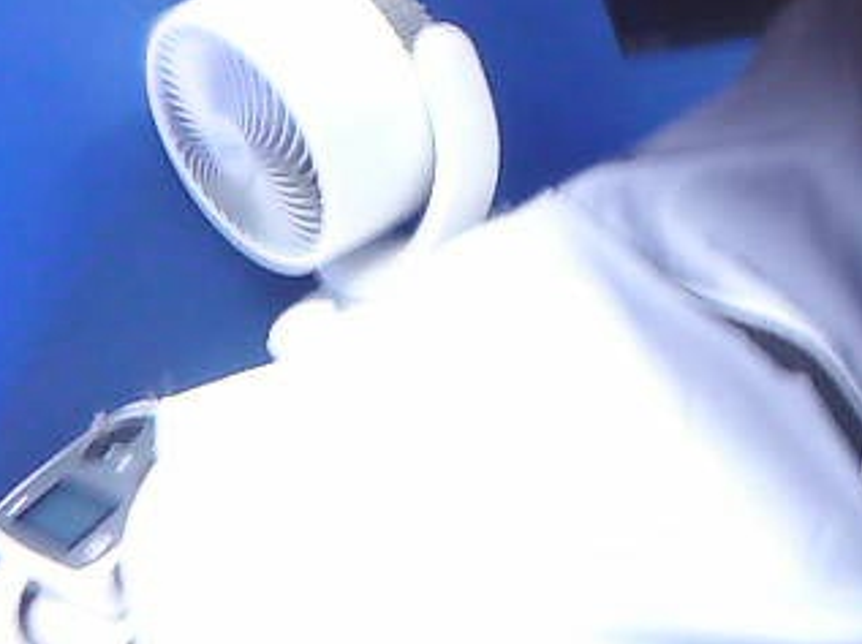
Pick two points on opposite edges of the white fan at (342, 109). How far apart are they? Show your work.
Actual size ≈ 25.4 cm
Opposite edges: (188, 187), (472, 44)
Size in pixels = √((472 - 188)² + (187 - 44)²) = 318 px
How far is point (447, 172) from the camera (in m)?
0.920
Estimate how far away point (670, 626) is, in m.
0.363
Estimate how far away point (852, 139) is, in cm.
43.9
